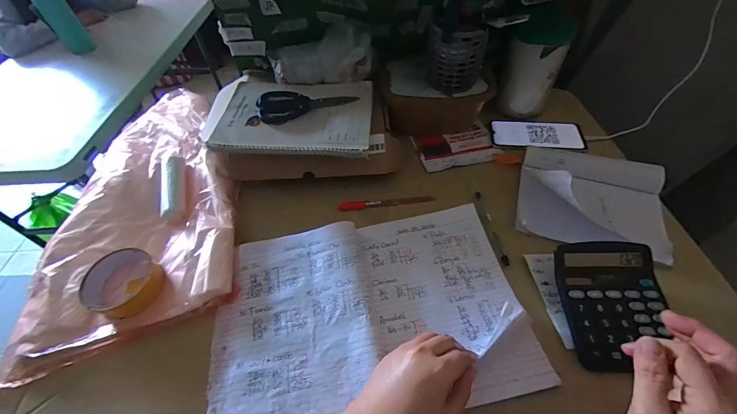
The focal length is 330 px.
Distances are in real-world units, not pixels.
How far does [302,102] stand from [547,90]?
435 millimetres

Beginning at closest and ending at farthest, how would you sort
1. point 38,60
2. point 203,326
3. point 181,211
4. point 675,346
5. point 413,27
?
1. point 675,346
2. point 203,326
3. point 181,211
4. point 413,27
5. point 38,60

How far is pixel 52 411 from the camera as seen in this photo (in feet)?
1.17

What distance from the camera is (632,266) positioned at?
1.320ft

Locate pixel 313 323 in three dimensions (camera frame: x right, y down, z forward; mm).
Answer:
(-67, 140, 393)

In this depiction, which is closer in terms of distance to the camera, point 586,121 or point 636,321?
point 636,321

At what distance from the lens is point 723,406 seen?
23.6cm

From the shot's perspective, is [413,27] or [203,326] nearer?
[203,326]

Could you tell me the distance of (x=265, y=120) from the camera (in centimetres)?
53.3

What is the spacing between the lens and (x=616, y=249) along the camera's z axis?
16.21 inches

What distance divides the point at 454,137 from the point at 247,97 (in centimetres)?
38.0

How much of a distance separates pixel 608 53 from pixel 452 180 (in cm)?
99.9

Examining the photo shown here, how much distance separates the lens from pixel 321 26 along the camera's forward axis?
595 mm

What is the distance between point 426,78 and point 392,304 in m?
0.39

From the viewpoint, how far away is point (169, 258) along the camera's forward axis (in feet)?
1.47

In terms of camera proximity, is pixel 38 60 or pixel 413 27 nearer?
pixel 413 27

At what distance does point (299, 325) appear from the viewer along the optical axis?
0.39 m

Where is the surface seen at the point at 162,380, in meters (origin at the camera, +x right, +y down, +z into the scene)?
(-0.246, 0.207, 0.390)

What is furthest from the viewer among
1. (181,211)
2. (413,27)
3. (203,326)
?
(413,27)

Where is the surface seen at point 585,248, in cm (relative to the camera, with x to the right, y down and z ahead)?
(27.4, 5.2, 41.3)

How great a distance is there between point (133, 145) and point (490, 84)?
0.64 meters

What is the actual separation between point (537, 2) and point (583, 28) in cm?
111.1

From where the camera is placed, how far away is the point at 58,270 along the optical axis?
0.43 m
